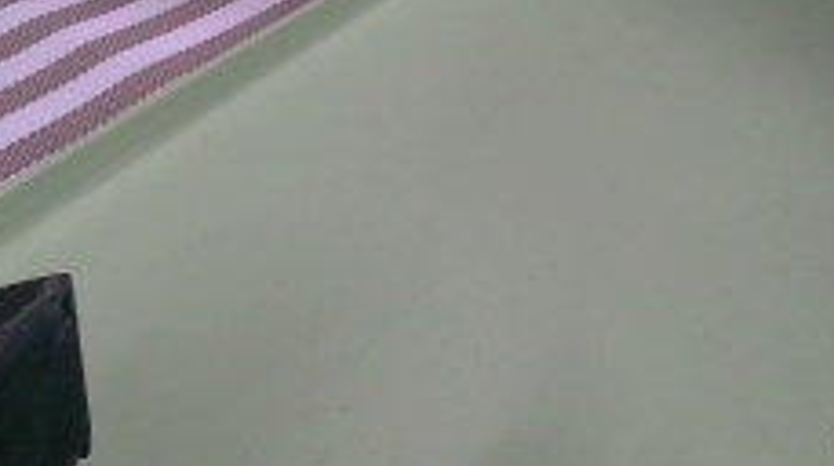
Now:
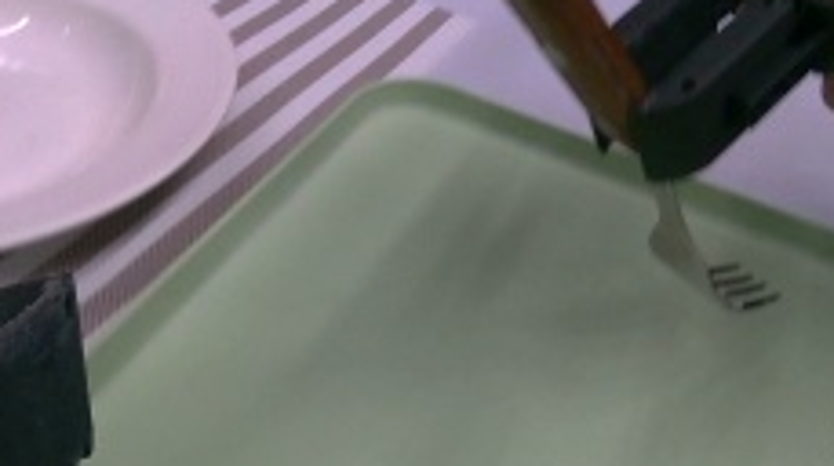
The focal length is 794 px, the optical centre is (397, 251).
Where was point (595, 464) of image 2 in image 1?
[734, 144]
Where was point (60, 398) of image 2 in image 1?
on the gripper
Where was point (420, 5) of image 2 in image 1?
out of view
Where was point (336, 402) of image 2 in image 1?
[517, 70]
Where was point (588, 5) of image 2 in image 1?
moved
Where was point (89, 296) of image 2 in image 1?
out of view
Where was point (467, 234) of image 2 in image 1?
out of view
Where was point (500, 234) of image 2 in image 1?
out of view
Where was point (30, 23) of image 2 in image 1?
out of view
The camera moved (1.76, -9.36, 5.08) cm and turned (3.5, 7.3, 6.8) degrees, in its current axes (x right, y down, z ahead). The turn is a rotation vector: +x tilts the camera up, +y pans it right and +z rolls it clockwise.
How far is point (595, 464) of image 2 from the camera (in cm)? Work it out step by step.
In image 1: (734, 144)
Lens distortion: small
Without the rotation = (734, 144) rotated by (-3.5, -7.3, -6.8) degrees = (607, 165)
Shift in y = 165 - 464 = -299 px
Pixels from centre = 165 - 251 = -86 px
Depth = (focal length * move down - pixels from centre * move ahead) / shift = (794 * (-9.36) - (-86) * 5.08) / (-299) = (-7431.84 - (-436.88)) / (-299) = -6994.96 / (-299) = 23.4 cm
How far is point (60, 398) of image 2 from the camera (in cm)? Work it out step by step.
In image 1: it moves with the camera, so can't triangulate
Depth by eye ≈ 8.1 cm
